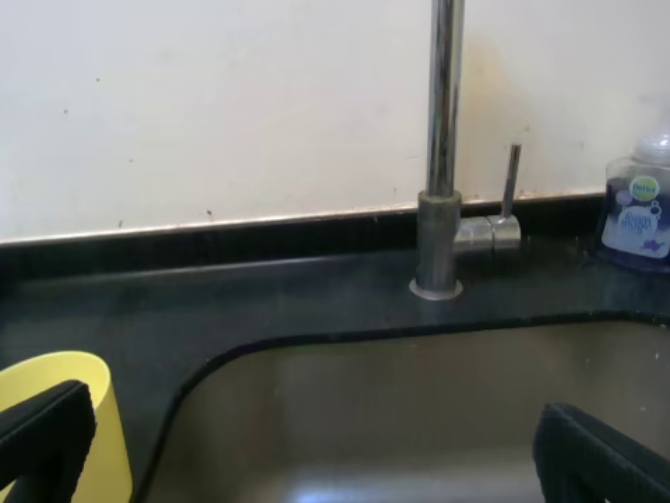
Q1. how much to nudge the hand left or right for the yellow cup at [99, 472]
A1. 4.1 inches left.

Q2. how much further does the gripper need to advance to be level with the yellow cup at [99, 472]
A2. 2.8 inches.

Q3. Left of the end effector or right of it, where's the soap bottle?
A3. Right.

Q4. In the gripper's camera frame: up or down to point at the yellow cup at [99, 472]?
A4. Down.

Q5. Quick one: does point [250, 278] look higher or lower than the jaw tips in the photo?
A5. Higher.

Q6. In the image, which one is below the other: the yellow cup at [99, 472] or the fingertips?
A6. The yellow cup at [99, 472].

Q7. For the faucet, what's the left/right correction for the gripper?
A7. 4.4 inches right.

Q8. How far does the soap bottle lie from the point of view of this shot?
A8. 15.5 inches.

